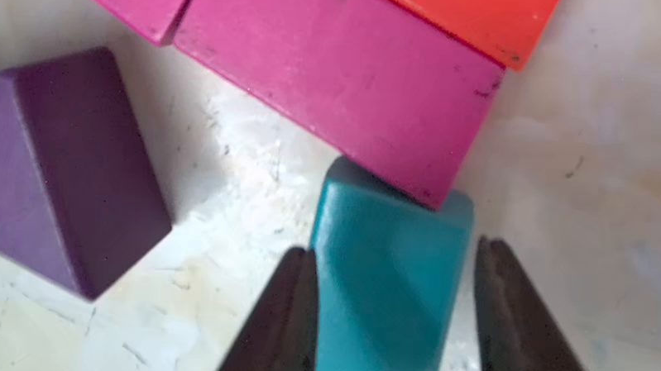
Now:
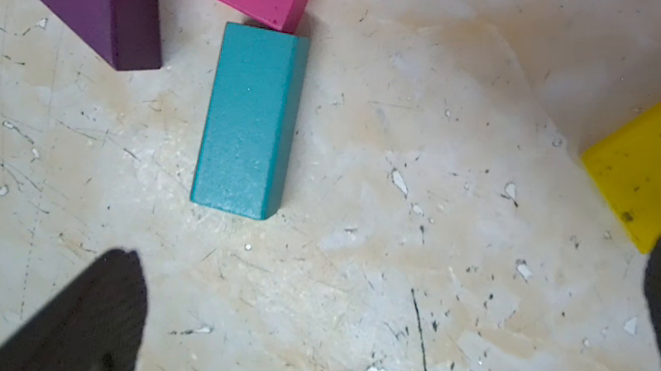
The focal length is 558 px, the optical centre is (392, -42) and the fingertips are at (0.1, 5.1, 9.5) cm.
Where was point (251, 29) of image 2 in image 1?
[376, 198]
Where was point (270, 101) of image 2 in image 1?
[413, 338]
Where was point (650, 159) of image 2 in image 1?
out of view
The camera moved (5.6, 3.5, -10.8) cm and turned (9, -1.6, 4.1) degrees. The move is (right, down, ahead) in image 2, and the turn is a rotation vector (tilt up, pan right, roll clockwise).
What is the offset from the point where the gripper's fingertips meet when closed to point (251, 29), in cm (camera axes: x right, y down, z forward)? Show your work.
In image 1: (376, 198)
Lens distortion: small
With the camera's turn undone = (376, 198) rotated by (-9, 1.6, -4.1) degrees = (413, 310)
Parallax in y = 310 - 29 = 281 px
Pixels from centre = 310 - (-42) = 352 px
Depth = (focal length · move down - pixels from centre · move ahead) / parallax = (558 · 3.5 - 352 · (-10.8)) / 281 = (1953 - (-3801.6)) / 281 = 5754.6 / 281 = 20.5 cm
Right of the camera ≈ -5.2 cm
Down from the camera ≈ 2.4 cm
From the fingertips = (right, down, depth) - fingertips = (-5.2, 2.4, 20.5) - (0.1, 5.1, 9.5) = (-5.3, -2.7, 11.0) cm
Would closing now pinch that exact spot? no
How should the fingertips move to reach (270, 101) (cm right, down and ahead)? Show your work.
In image 1: (413, 338)
Lens distortion: small
With the camera's turn undone = (413, 338) rotated by (-9, 1.6, -4.1) degrees = (467, 480)
Parallax in y = 480 - 101 = 379 px
Pixels from centre = 480 - (-42) = 522 px
Depth = (focal length · move down - pixels from centre · move ahead) / parallax = (558 · 3.5 - 522 · (-10.8)) / 379 = (1953 - (-5637.6)) / 379 = 7590.6 / 379 = 20.0 cm
Right of the camera ≈ -4.4 cm
Down from the camera ≈ 4.8 cm
From the fingertips = (right, down, depth) - fingertips = (-4.4, 4.8, 20.0) - (0.1, 5.1, 9.5) = (-4.5, -0.3, 10.5) cm
Would closing now pinch that exact spot? no
